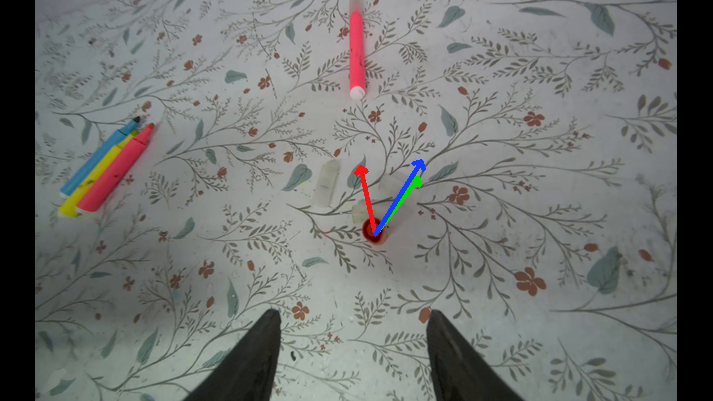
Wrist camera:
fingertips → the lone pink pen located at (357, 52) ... 23.5cm
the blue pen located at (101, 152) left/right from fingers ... Left by 30.2cm
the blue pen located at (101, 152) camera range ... 27.0cm
